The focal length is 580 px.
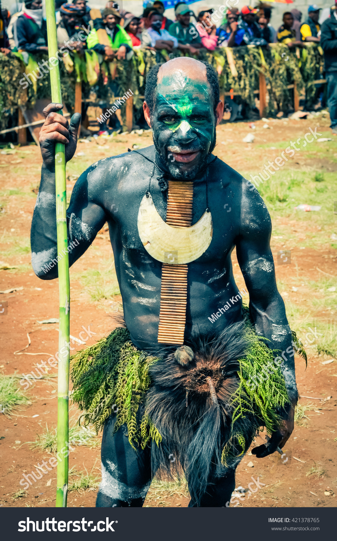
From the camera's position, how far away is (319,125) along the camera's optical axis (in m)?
14.2

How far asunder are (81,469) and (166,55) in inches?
423

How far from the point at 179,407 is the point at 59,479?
55 centimetres

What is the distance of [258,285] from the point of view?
8.32ft

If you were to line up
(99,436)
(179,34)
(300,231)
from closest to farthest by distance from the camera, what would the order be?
(99,436) < (300,231) < (179,34)

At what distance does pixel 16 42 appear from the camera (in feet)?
35.0

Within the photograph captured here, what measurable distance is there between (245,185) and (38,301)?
3741 mm

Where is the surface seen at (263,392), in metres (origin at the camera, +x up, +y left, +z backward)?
(-0.50, -0.39, -2.37)

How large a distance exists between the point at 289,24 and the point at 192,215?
1456cm

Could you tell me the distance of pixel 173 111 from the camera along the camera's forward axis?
2.31 meters

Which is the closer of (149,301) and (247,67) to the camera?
(149,301)

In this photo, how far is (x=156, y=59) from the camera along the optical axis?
40.9 ft

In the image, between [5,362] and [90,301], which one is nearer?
[5,362]

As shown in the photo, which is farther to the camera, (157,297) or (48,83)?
(48,83)

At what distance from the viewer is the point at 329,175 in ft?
31.9

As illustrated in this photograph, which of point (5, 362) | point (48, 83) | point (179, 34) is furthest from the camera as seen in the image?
point (179, 34)

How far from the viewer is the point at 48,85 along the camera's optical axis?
10.9 meters

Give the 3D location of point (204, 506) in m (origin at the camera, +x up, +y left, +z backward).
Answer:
(-1.08, -0.16, -2.63)

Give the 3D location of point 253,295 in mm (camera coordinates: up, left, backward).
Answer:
(-113, -382, -2584)

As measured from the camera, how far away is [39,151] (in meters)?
10.7

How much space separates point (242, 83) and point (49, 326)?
10.4 meters

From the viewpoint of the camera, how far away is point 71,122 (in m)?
2.38

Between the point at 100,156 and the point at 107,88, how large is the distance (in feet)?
8.05
